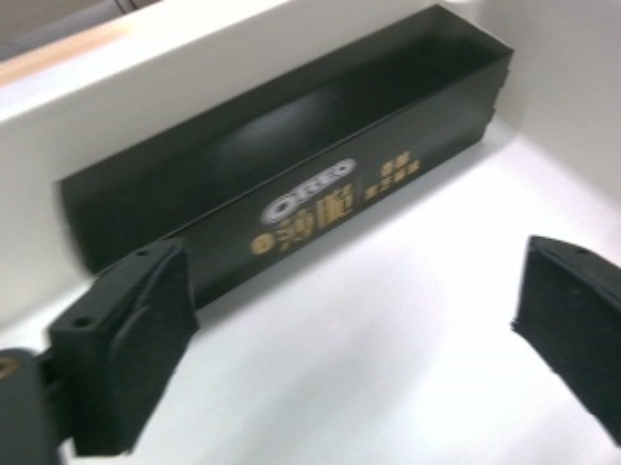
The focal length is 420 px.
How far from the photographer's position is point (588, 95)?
17.4 cm

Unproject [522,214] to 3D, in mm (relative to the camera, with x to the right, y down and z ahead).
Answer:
(99, -9, 195)

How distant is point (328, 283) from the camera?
18.6 centimetres

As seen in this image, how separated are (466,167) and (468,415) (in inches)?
4.65

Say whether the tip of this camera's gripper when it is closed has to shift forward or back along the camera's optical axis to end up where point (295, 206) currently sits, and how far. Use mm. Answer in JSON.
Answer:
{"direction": "forward", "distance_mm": 55}

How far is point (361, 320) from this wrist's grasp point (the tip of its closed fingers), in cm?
7.0

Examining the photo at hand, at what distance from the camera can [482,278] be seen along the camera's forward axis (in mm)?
181

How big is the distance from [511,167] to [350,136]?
0.324 feet

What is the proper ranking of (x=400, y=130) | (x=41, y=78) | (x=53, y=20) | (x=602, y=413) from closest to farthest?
(x=602, y=413) < (x=400, y=130) < (x=41, y=78) < (x=53, y=20)

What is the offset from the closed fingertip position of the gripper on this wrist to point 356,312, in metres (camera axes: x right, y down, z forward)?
(0.009, 0.026, 0.064)

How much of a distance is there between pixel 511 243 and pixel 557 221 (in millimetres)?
25

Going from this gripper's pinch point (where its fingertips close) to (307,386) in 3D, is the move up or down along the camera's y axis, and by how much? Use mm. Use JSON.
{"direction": "down", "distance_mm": 53}

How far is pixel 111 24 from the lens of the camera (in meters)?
0.331

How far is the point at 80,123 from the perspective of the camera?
16.0cm

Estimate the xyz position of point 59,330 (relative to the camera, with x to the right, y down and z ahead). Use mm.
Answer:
(-39, 15, 65)

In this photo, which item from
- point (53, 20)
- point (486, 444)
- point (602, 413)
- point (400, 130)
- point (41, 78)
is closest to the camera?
point (602, 413)

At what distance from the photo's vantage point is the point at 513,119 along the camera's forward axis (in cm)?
21.2

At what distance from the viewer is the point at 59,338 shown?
65 mm

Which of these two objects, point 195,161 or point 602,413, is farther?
point 195,161

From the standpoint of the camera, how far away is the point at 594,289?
0.074 m

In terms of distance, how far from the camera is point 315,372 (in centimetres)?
16.6

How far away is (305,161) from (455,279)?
83 mm

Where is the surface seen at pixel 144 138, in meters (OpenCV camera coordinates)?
(-0.069, -0.039, 0.176)

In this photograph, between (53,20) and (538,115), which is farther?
(53,20)

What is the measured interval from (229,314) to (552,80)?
0.578 ft

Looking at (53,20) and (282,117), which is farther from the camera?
(53,20)

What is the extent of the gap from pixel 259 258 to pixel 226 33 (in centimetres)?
9.1
